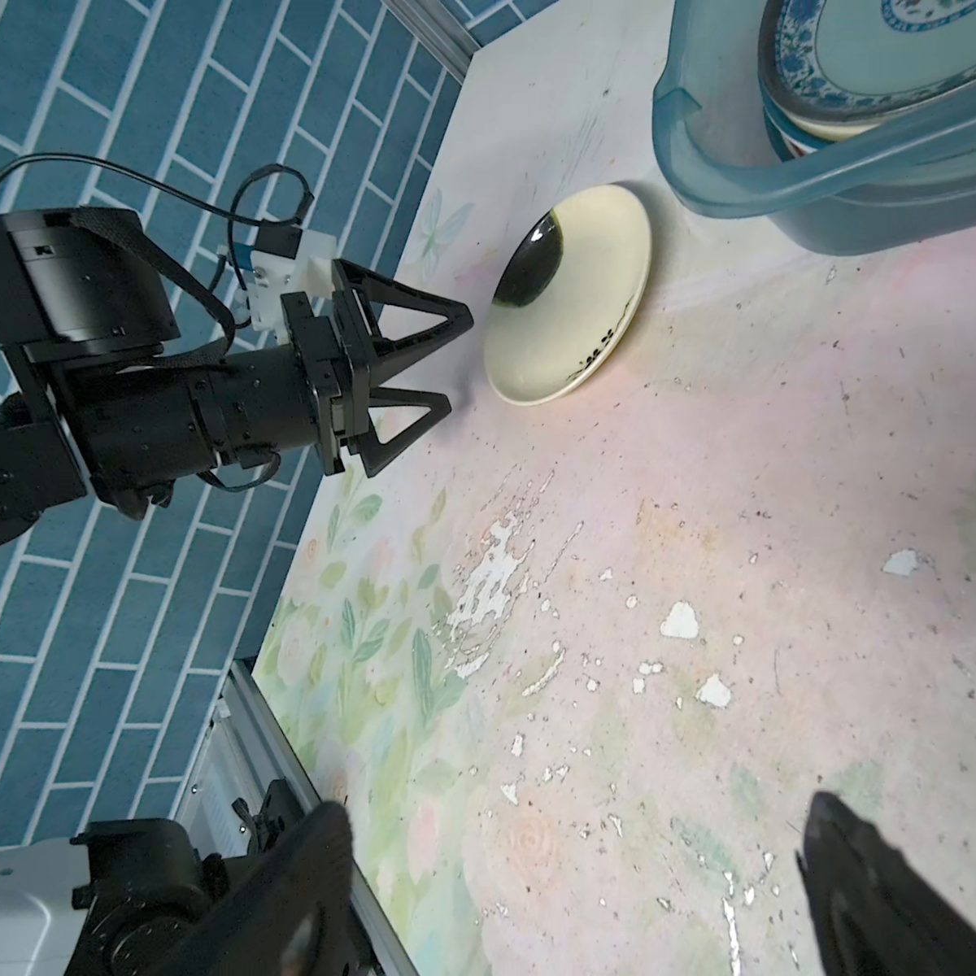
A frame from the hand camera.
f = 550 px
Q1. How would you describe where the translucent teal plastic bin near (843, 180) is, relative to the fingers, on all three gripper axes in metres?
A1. right: 0.096 / up: 0.096 / forward: 0.154

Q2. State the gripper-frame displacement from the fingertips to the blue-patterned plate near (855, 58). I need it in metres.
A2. right: 0.121 / up: 0.141 / forward: 0.220

